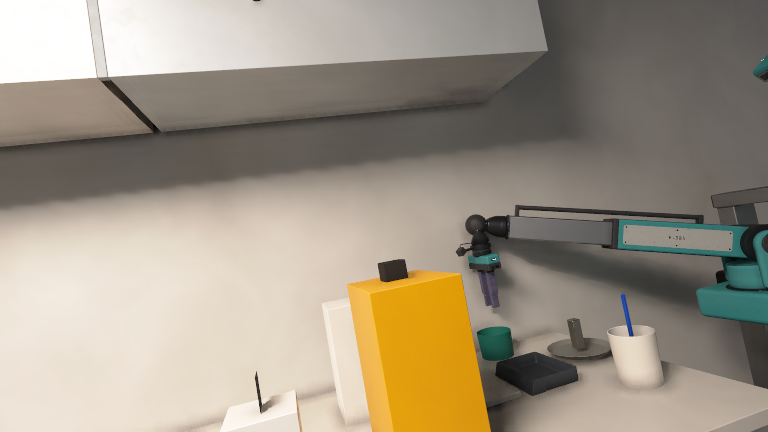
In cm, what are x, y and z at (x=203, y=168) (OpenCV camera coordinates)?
(-55.7, -14.7, 123.5)

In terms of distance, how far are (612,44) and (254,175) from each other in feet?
5.051

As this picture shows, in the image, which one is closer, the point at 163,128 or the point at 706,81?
the point at 163,128

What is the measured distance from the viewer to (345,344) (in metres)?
1.008

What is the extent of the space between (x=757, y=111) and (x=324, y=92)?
6.592 ft

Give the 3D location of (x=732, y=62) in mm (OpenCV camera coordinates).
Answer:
(1592, -701, 1828)

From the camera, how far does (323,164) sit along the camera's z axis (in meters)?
1.326

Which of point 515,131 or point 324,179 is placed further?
point 515,131

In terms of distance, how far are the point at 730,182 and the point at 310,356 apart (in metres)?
1.906

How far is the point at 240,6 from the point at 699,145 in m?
1.883

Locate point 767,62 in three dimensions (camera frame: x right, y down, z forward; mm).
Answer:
(1055, -422, 1101)

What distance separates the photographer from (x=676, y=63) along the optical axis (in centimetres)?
174.6

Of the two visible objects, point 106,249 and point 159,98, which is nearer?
point 159,98

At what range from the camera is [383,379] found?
69.8 centimetres

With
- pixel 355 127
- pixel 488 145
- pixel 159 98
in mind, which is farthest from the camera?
pixel 488 145

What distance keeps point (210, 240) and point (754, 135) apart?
7.637ft

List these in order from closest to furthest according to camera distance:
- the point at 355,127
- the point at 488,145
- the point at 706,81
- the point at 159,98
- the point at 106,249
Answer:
the point at 159,98 → the point at 106,249 → the point at 355,127 → the point at 488,145 → the point at 706,81

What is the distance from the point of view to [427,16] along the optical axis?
3.439ft

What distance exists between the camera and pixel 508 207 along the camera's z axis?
1.475m

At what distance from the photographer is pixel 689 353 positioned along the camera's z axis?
160.2 cm

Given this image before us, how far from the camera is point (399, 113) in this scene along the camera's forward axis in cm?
141.0

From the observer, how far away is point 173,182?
1210mm

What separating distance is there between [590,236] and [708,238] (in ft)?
1.059
